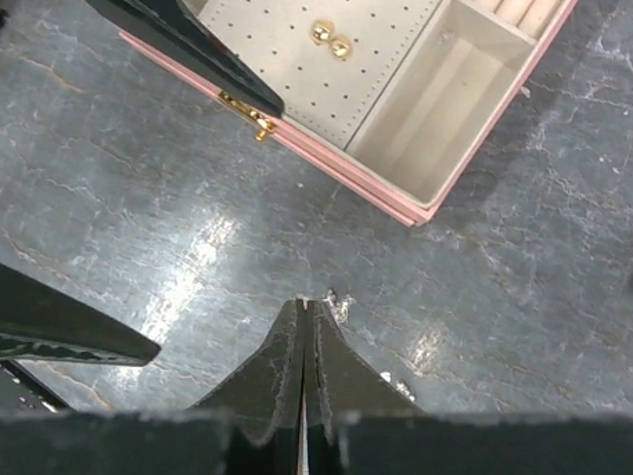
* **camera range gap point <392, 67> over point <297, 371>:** 184 mm
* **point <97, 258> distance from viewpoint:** 376 mm
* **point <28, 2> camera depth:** 387 mm
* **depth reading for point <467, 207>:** 348 mm
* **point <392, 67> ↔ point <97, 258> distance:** 238 mm
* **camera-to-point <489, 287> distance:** 346 mm
